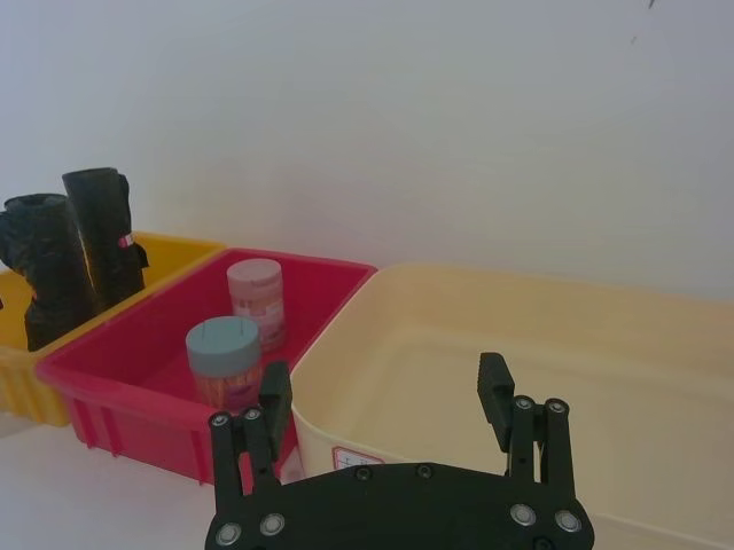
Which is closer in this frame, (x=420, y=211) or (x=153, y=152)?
(x=420, y=211)

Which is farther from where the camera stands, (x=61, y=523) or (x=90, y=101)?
(x=90, y=101)

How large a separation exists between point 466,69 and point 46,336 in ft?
1.430

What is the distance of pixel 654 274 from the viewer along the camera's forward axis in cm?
43.3

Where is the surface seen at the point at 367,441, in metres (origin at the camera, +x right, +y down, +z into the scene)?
(-0.001, 0.126, 0.340)

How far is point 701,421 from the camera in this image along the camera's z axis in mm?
347

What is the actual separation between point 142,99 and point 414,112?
1.106 ft

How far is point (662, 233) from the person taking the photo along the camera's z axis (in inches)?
16.32

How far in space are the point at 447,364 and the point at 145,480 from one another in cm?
25.8

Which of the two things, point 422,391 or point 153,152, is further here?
point 153,152

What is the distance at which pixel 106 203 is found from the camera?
0.422m

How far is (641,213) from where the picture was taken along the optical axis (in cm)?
41.5

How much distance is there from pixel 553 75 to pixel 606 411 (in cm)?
28.9

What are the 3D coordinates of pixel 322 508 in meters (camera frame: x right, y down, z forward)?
(-0.011, 0.055, 0.106)

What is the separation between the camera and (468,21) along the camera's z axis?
0.397 metres

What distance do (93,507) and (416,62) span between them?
0.438 m

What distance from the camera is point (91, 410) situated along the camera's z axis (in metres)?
0.300

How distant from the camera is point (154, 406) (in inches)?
10.61

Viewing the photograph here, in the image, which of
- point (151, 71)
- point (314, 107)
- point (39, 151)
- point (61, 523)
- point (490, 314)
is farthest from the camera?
point (39, 151)

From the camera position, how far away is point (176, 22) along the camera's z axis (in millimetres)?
487

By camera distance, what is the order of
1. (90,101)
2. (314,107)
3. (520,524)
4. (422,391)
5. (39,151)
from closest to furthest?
(520,524) < (422,391) < (314,107) < (90,101) < (39,151)

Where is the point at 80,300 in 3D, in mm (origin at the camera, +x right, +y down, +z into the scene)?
(-250, 22, 387)

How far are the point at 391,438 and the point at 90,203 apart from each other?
34.4 centimetres
